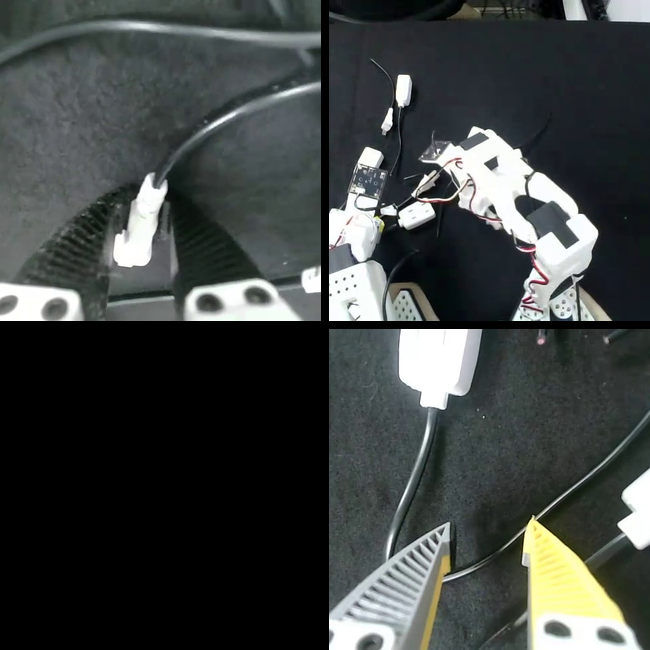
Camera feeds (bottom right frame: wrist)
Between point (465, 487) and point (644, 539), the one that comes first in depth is point (644, 539).
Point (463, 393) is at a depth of 134 mm.
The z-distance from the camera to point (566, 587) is 92 mm.
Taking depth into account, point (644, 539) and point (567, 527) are 28 mm apart.
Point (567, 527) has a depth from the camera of 128 mm.
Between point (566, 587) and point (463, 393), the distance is 90 mm.
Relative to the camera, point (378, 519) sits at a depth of 150 mm.
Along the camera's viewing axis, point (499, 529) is 135 mm out.
